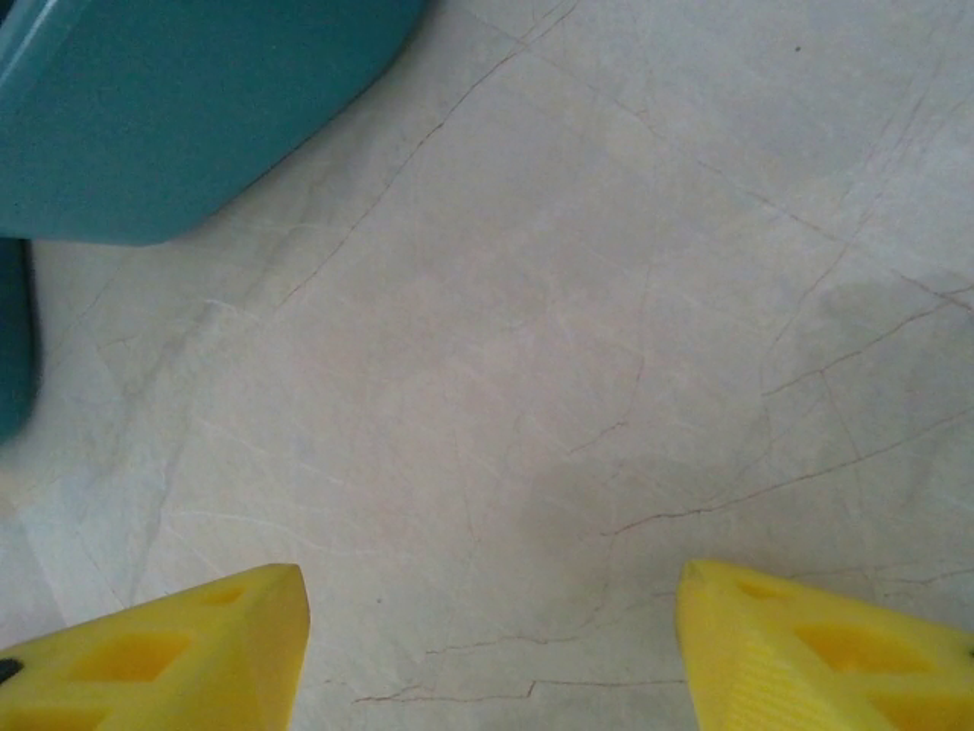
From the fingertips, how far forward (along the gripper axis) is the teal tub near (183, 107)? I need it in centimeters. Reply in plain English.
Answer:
Around 4.9 cm forward.
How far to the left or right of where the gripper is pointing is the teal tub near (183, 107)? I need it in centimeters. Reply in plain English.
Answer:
I'd say 5.6 cm to the left.
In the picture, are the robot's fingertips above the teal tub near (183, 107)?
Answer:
No.
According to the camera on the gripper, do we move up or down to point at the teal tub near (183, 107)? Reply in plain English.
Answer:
Up.
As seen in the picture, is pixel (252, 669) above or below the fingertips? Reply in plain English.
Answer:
In the picture, pixel (252, 669) is below the fingertips.
